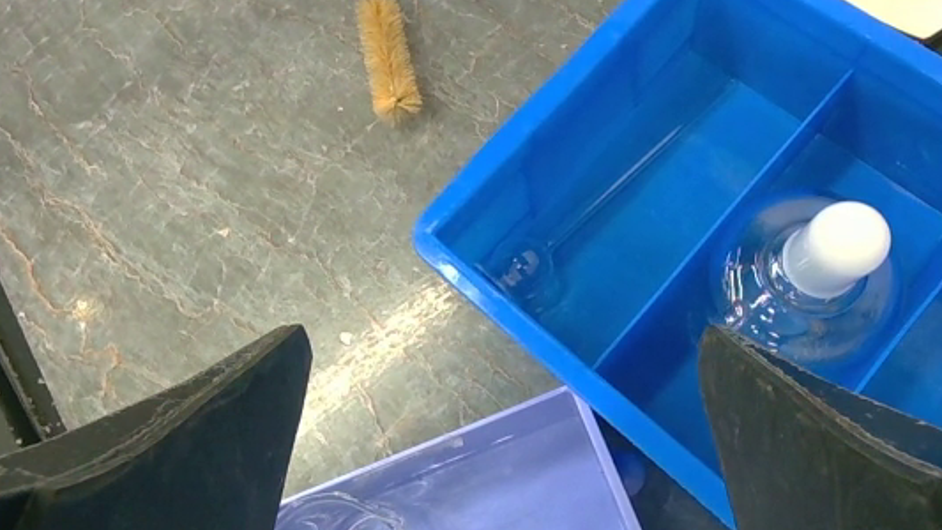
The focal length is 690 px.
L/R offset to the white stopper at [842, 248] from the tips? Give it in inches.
4.5 in right.

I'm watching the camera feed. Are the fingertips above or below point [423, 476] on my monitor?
Above.

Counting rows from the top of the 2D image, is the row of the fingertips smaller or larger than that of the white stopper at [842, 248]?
Larger.

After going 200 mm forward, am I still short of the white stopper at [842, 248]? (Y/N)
N.

